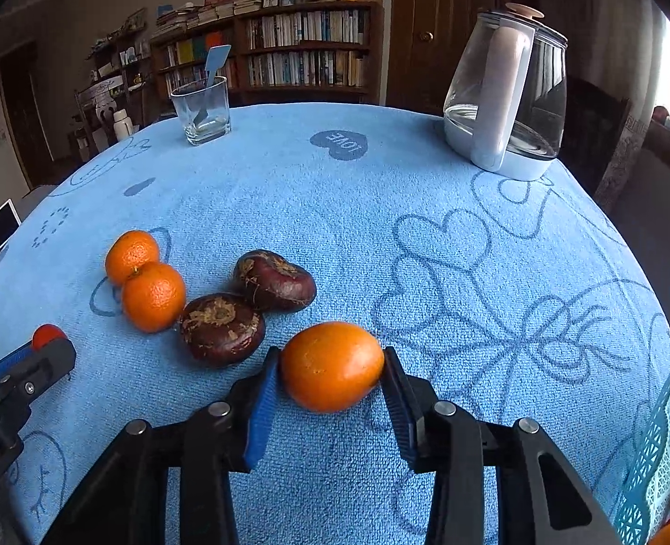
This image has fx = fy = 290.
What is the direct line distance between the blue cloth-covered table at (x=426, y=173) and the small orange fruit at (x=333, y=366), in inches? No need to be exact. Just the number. 8
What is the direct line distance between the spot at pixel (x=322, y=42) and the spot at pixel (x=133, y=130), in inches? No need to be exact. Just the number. 49
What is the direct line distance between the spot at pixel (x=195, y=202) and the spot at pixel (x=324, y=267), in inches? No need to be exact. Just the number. 5
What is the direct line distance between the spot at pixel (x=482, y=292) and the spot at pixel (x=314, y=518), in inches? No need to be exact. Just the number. 6
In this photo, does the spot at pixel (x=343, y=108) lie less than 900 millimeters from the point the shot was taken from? yes
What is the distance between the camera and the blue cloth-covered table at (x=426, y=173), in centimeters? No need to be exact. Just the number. 24
